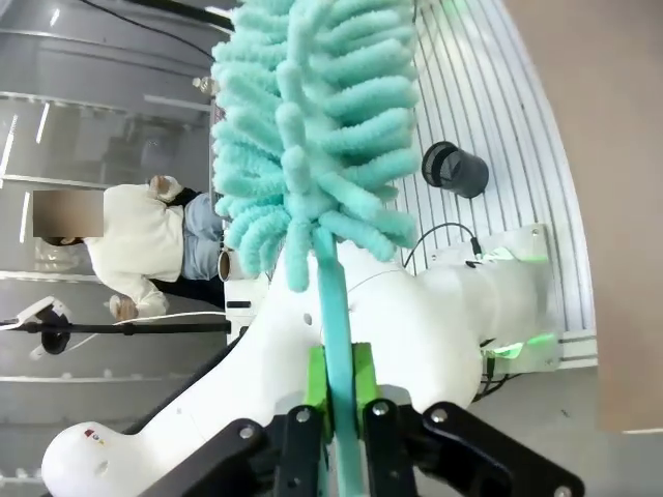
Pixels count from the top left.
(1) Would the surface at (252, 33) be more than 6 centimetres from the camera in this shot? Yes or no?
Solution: Yes.
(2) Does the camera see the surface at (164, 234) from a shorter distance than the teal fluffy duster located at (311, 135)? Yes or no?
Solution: No.
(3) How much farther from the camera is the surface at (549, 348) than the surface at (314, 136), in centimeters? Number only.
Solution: 38.6
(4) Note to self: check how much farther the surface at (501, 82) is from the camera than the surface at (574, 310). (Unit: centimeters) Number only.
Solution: 13.4
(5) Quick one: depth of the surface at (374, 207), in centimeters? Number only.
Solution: 10.8
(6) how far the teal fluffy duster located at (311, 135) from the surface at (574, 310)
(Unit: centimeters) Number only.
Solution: 54.2
